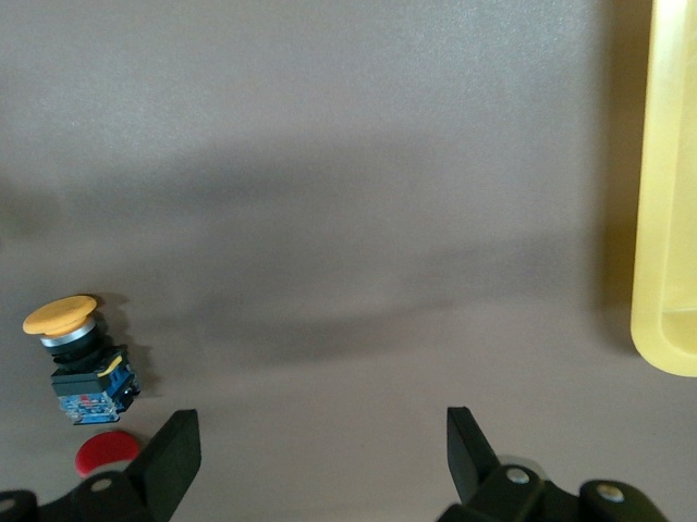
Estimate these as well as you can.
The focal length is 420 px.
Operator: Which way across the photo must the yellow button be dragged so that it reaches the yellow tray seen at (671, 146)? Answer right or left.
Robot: Right
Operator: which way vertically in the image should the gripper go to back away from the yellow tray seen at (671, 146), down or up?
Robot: Down
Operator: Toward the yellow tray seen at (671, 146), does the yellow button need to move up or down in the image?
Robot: Up
